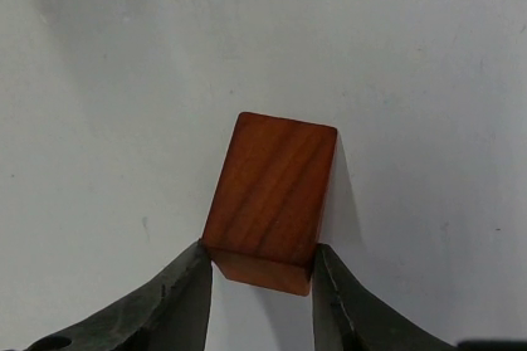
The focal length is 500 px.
**Is the reddish-brown block at [264, 219] more than 1.7 in wide, edge to edge? Write 1 for yes and 0 for no.**
0

**Let me know the length of the reddish-brown block at [264, 219]. In inches, please.**
2.0 in

**distance camera the reddish-brown block at [264, 219]
In inches, please.**
5.3 in

